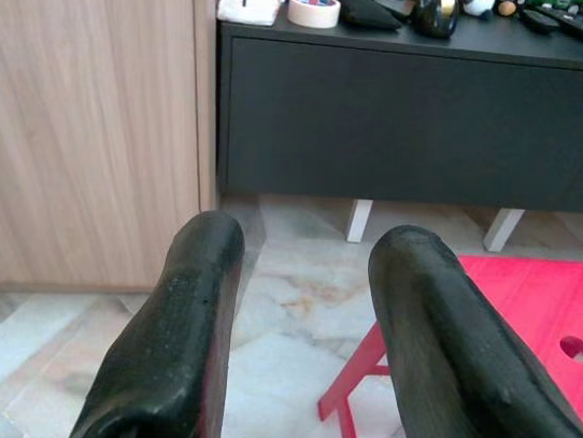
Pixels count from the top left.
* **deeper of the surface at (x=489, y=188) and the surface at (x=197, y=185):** The surface at (x=489, y=188)
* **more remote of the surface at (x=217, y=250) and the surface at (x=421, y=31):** The surface at (x=421, y=31)
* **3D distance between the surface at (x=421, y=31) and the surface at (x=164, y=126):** 52.1cm
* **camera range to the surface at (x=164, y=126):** 64.9cm
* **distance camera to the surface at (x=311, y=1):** 79.5cm
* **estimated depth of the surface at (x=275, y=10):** 74.2cm
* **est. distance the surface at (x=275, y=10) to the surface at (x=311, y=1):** 9.1cm
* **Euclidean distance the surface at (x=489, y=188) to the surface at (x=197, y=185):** 66.0cm
